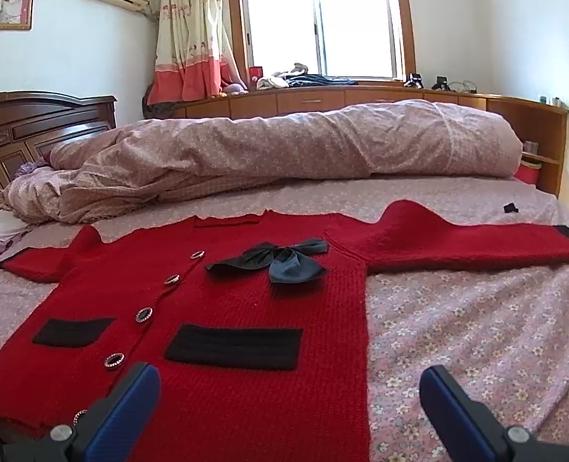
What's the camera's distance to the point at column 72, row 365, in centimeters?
23.3 cm

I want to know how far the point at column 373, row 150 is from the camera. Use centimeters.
71.2 cm

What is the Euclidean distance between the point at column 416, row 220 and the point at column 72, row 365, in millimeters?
452 mm

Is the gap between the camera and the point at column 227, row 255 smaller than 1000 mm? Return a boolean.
true

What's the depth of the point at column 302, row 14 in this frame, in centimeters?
244.2 cm

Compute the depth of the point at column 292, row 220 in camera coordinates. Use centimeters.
52.2 cm

